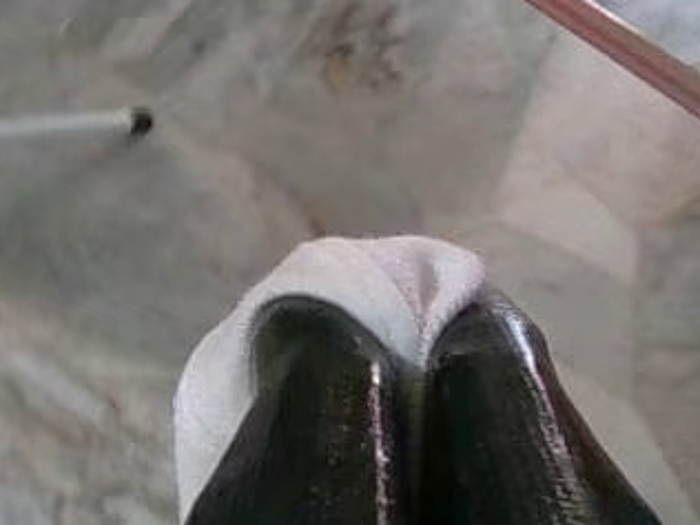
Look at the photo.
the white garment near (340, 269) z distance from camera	9.0 centimeters.
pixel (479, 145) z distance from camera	104.7 centimeters.
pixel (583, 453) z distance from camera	6.8 centimeters.
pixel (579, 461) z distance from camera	6.7 centimeters.
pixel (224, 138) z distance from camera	103.6 centimeters.
